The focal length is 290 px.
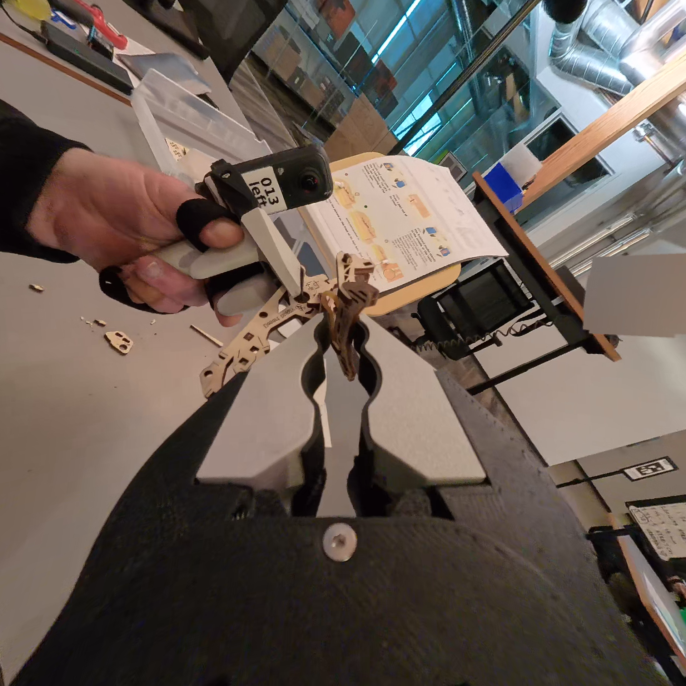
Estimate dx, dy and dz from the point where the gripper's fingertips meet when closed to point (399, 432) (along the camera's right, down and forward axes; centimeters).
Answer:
(1.4, 3.8, -7.8)

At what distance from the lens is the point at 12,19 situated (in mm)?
479

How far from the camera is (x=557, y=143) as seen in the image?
3.438 metres

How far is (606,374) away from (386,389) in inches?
193.84

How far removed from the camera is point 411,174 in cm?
62.4

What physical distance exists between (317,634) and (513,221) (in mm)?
1853

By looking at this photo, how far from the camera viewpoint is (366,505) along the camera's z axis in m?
0.422

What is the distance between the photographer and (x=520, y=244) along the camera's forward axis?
155.1 centimetres

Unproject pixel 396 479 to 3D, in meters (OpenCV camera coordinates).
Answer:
(0.013, 0.033, 0.069)

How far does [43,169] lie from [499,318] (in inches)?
97.83

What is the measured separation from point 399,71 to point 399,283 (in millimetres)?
6278

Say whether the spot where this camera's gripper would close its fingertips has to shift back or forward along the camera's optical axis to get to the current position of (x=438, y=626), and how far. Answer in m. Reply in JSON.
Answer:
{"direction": "back", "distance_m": 0.112}

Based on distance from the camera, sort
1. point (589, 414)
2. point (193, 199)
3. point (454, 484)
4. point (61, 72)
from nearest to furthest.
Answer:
point (454, 484) → point (193, 199) → point (61, 72) → point (589, 414)

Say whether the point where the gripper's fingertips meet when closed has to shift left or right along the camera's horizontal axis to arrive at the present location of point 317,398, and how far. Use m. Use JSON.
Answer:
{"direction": "left", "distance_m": 0.049}

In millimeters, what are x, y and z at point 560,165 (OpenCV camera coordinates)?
(1701, -1389, 2249)

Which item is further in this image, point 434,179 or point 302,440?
point 434,179

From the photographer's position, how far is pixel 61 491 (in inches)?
9.88

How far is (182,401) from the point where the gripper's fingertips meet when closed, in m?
0.308

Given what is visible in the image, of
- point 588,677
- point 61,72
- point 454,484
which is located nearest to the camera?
point 588,677

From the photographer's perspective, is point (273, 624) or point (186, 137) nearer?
point (273, 624)

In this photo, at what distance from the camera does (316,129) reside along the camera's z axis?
4626 millimetres

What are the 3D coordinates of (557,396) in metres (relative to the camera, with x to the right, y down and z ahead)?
(2.968, 0.745, 3.988)

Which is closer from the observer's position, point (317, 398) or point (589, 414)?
point (317, 398)

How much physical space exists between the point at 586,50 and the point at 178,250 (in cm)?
434.6

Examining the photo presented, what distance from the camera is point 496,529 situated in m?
0.055

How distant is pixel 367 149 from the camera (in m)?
3.193

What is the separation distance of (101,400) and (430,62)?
21.670 feet
